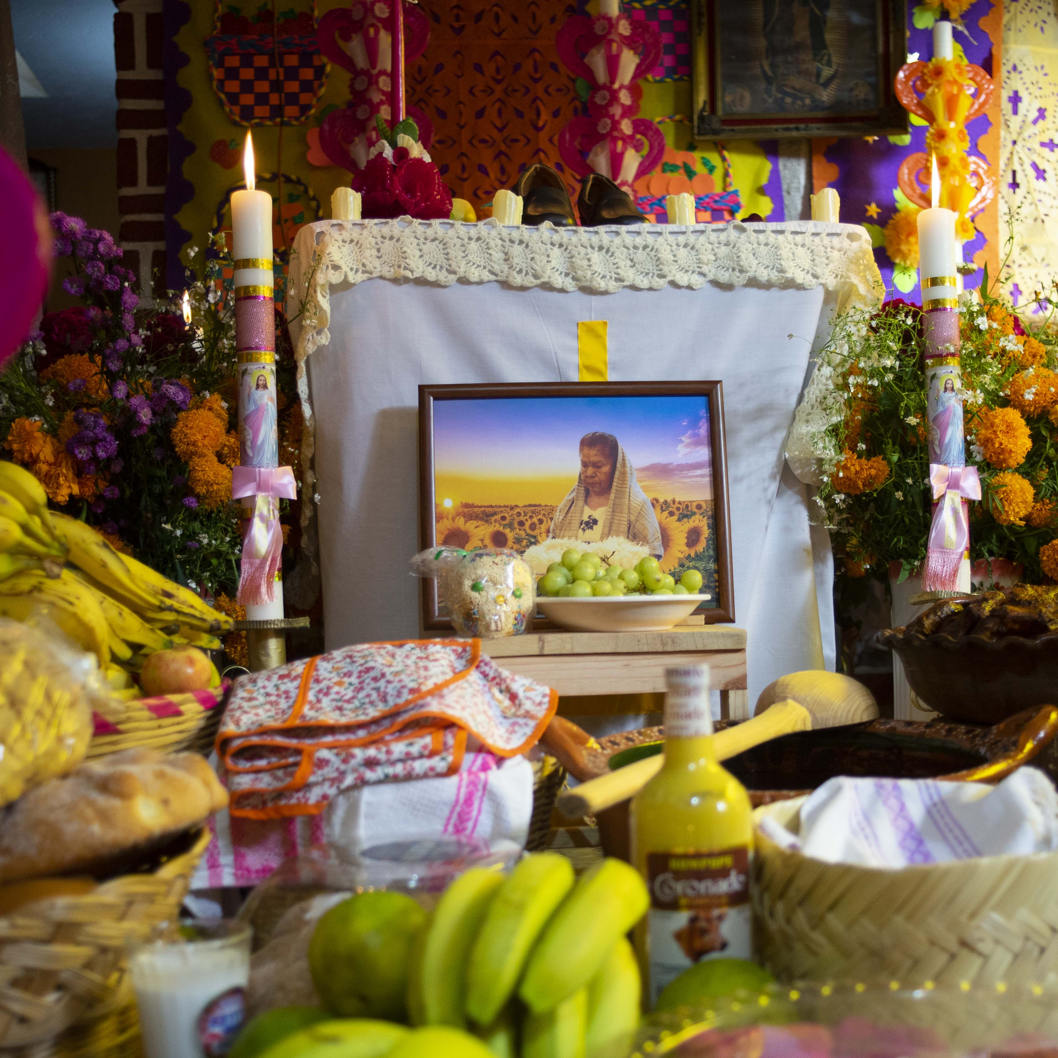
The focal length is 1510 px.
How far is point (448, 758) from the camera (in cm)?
145.2
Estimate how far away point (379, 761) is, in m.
1.453
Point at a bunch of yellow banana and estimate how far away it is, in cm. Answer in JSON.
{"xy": [31, 571], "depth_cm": 180.1}
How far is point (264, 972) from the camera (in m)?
1.134
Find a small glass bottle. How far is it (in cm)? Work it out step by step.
Location: (690, 842)
Edge pixels: (649, 1004), (690, 665)
Size in pixels = √((690 − 649)² + (1004 − 665)²) = 341 px
Physical size ≈ 24.9 cm
Distance = focal length × physical size ÷ size in pixels = 1510 × 24.9 ÷ 341 = 110.3 cm
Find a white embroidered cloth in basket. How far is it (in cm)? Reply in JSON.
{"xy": [922, 821], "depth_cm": 126.4}
